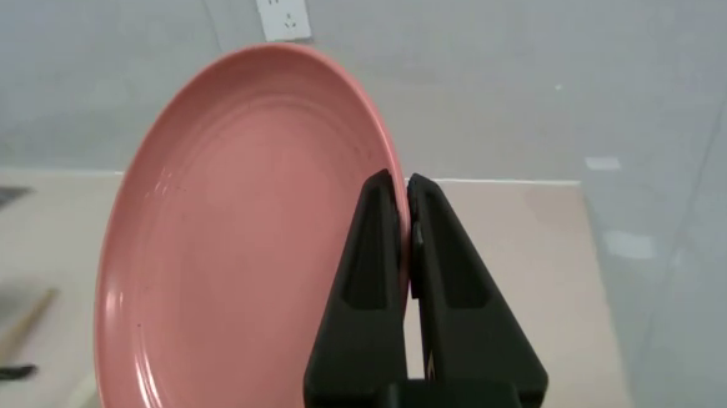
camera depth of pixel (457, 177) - 72 centimeters
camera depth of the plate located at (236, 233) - 17 centimeters
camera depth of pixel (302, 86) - 15 centimeters
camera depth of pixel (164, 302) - 18 centimeters
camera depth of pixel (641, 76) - 53 centimeters
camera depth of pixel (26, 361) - 53 centimeters
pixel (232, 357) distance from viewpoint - 16 centimeters
